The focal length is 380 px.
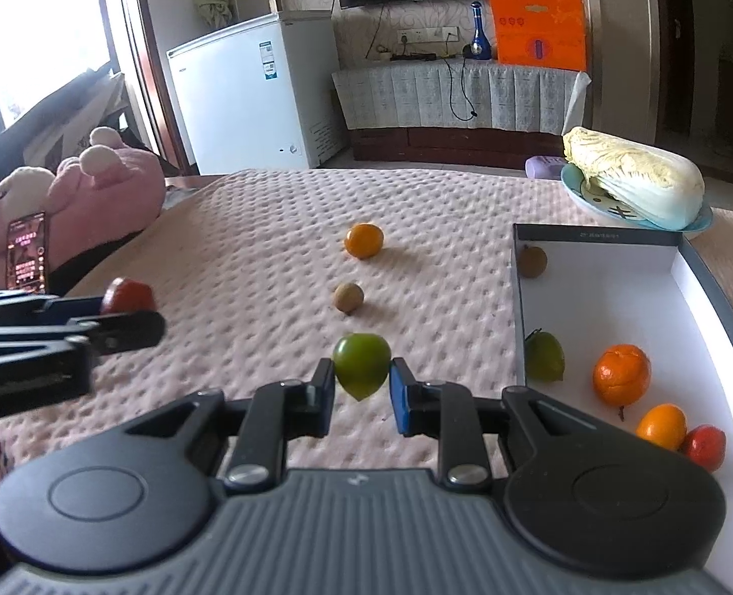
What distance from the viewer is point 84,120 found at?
2.867 feet

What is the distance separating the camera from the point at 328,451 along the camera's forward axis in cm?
21.0

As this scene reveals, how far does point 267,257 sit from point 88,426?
0.815ft

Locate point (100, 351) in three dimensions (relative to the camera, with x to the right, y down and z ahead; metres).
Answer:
(-0.115, 0.025, 0.132)

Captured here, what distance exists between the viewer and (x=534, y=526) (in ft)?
0.141

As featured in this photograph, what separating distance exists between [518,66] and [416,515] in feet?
5.593

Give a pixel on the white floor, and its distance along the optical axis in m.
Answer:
(601, 298), 0.263 m

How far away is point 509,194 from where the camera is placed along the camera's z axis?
16.54 inches

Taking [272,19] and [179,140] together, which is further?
[179,140]

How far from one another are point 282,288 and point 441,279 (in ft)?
0.476

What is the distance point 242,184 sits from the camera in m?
0.577

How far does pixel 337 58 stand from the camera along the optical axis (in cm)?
184.0

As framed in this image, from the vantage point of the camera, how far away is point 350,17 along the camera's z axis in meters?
1.725

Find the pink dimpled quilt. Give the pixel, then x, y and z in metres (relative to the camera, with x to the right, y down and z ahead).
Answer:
(263,248), at (-0.114, -0.054, 0.402)

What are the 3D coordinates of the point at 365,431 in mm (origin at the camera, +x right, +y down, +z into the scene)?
(0, 82, 217)

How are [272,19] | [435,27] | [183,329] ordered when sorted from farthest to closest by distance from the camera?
[435,27] > [272,19] > [183,329]

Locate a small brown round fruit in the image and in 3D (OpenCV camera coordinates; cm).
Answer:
(349,296), at (-1.4, -0.1, 29.6)

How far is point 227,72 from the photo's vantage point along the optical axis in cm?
156.9

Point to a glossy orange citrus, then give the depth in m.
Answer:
(364, 240), 0.351 m

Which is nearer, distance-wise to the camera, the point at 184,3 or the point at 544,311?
the point at 544,311

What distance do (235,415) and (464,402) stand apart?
0.188 feet
